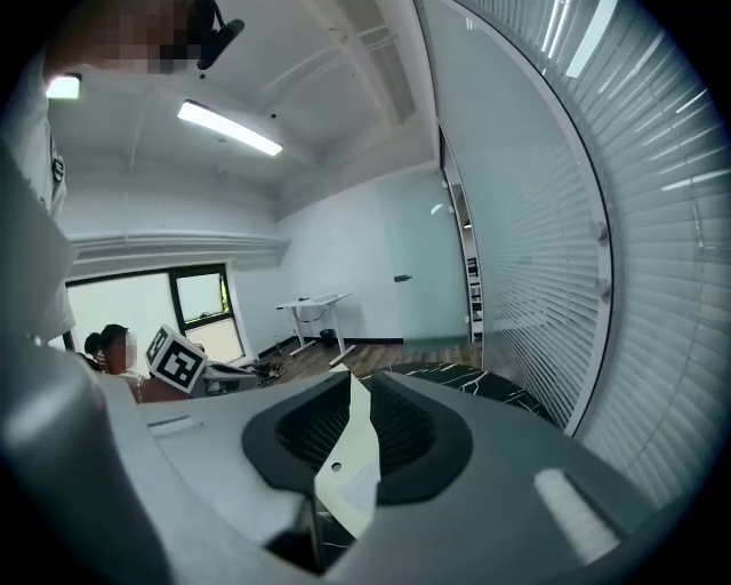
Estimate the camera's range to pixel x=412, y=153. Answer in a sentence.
I'd estimate 2.00 m.
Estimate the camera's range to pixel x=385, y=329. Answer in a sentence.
I'd estimate 2.44 m.
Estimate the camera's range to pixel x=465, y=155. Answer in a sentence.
I'd estimate 0.79 m.
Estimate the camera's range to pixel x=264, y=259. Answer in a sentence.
I'd estimate 2.96 m.
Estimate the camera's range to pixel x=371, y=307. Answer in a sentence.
I'd estimate 2.48 m.
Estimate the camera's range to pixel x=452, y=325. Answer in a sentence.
I'd estimate 1.99 m.
